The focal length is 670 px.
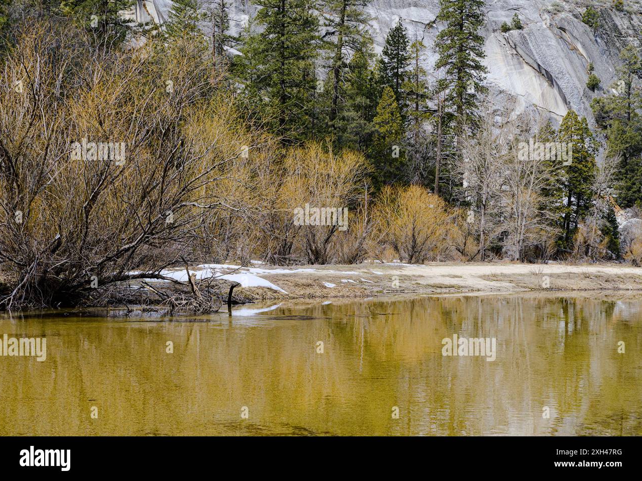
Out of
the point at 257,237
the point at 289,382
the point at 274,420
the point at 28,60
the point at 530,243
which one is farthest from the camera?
the point at 530,243

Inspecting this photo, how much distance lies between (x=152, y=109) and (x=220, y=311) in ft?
15.5

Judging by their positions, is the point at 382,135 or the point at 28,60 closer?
the point at 28,60

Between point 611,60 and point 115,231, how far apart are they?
7140 centimetres

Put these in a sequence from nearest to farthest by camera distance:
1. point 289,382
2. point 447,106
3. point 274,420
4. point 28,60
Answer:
point 274,420
point 289,382
point 28,60
point 447,106

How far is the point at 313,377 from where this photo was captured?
8.62 meters

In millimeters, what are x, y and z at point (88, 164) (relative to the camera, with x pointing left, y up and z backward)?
(4883, 1600, -13975)

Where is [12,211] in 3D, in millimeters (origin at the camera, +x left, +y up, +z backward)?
(6307, 586, -13638)

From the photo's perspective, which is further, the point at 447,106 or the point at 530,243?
the point at 447,106

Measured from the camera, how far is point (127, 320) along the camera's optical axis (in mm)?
13569

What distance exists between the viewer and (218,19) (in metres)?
58.5

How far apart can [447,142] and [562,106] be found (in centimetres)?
1934

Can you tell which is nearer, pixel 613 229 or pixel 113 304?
pixel 113 304

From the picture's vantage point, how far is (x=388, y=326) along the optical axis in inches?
534

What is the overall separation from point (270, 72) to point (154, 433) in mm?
37777

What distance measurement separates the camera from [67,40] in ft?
62.8

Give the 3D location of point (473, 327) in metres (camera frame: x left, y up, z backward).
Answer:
(-3.11, -1.77, -13.63)

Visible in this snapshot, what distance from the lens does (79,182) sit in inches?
559

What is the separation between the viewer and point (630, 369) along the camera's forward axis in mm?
9439

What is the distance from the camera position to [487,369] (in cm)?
934

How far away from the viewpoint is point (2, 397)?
743 centimetres

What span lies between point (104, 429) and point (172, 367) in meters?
2.70
